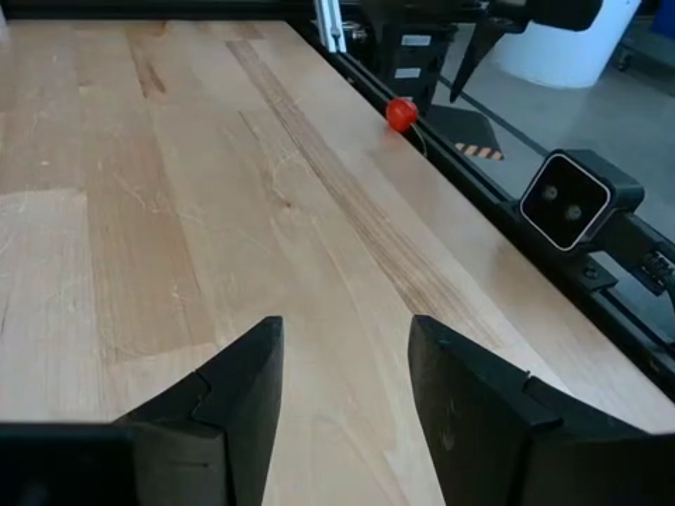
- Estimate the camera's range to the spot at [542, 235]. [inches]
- 10.6 inches.
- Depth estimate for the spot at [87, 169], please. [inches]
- 10.6 inches.
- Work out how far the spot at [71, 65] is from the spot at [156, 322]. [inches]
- 11.6 inches.
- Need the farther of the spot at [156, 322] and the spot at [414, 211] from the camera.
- The spot at [414, 211].
